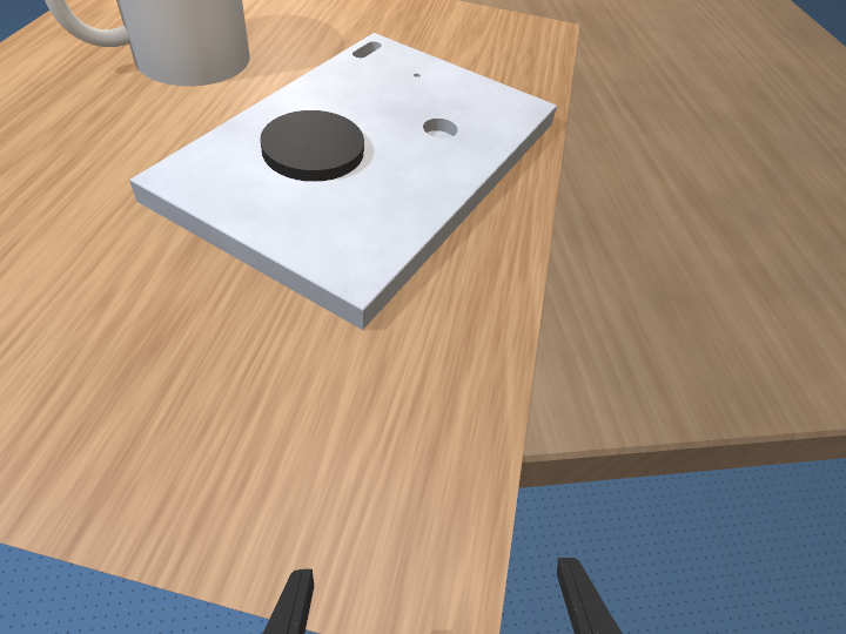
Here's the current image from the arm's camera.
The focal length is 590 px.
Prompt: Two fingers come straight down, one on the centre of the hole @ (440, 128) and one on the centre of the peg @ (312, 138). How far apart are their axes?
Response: About 0.076 metres

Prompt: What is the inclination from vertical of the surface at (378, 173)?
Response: About 90°

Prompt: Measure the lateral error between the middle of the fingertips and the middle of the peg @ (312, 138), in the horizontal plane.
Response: About 0.235 metres

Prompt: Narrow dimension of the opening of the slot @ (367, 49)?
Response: About 0.010 metres

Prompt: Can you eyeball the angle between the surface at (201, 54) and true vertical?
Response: About 0°

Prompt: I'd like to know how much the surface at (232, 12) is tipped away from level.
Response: About 90°

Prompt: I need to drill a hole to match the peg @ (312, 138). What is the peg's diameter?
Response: About 0.055 metres

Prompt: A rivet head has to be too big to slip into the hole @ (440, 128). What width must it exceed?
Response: About 0.020 metres

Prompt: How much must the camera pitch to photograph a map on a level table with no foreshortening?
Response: About 40°

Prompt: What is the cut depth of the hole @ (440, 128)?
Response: About 0.008 metres

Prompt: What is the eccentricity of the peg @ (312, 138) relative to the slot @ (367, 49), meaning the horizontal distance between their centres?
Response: About 0.118 metres

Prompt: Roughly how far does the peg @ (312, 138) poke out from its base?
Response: About 0.007 metres

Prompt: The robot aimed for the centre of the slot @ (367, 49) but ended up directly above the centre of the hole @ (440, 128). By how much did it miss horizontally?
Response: About 0.098 metres

